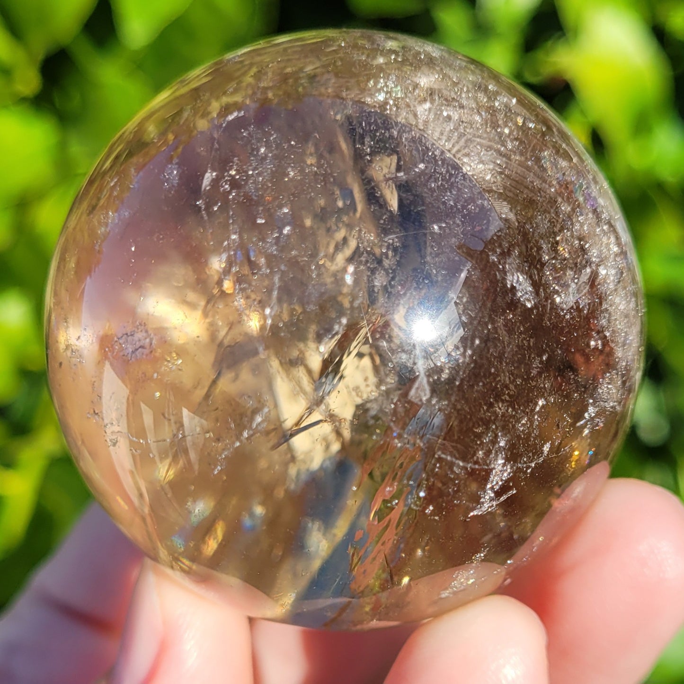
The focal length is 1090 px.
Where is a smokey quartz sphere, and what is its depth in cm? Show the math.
Pixel: (346, 327)
Opposite edges: (100, 499), (584, 158)
Size in the image = sqrt((584 - 100)**2 + (499 - 158)**2) = 592 px
True size ~ 5.9 cm
Depth = focal length * true size / size in the image = 1090 * 5.9 / 592 = 10.9 cm
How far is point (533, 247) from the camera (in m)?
0.108
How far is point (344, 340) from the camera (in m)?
0.104
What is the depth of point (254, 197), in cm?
10.7
